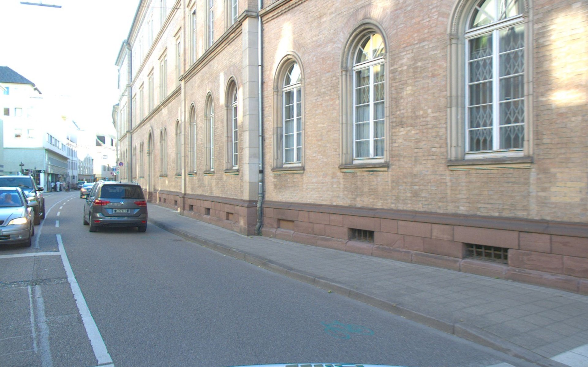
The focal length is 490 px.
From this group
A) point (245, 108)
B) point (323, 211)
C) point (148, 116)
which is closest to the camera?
point (323, 211)

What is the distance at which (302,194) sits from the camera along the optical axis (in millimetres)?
12352

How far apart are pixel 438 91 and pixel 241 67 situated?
24.9ft

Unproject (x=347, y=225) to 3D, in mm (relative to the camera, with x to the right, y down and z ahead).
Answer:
(1058, 930, 10749)

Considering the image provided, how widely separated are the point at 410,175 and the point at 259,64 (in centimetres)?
644

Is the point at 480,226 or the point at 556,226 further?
the point at 480,226

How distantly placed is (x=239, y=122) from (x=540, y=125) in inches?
372

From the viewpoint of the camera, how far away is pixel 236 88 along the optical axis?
16.1 metres

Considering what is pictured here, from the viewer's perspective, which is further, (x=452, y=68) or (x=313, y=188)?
(x=313, y=188)

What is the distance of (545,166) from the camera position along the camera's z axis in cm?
710

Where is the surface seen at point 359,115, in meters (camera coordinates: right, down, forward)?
(1.34, -1.38, 11.02)

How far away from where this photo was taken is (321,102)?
1161cm

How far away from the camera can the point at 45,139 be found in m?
75.0

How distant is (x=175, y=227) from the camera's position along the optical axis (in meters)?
16.7

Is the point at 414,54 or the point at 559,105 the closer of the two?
the point at 559,105

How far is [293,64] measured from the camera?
517 inches

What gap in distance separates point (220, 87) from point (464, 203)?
35.1 ft

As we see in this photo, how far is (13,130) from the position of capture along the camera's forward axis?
239ft

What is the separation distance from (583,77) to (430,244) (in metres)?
3.54

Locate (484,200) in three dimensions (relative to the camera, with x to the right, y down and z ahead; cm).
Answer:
(297, 31, 794)

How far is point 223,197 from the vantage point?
54.6ft

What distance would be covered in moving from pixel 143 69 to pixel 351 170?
31.9 metres

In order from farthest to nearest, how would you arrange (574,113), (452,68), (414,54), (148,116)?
1. (148,116)
2. (414,54)
3. (452,68)
4. (574,113)
